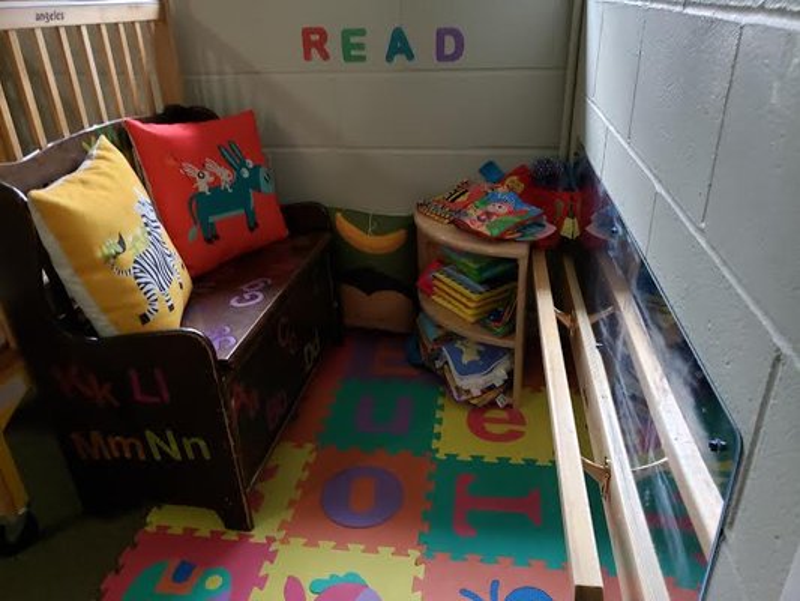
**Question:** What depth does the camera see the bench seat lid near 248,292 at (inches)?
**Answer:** Maybe 78.4 inches.

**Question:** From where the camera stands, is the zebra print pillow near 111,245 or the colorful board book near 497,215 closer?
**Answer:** The zebra print pillow, by the look of it.

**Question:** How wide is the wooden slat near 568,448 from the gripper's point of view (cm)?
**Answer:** Close to 3.9 centimetres.

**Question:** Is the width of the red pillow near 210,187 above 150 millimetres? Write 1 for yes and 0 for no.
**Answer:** 1

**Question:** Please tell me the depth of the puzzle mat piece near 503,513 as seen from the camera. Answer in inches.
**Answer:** About 74.4 inches.

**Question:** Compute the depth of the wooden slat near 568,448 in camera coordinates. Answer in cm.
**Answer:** 146.9 centimetres, roughly.

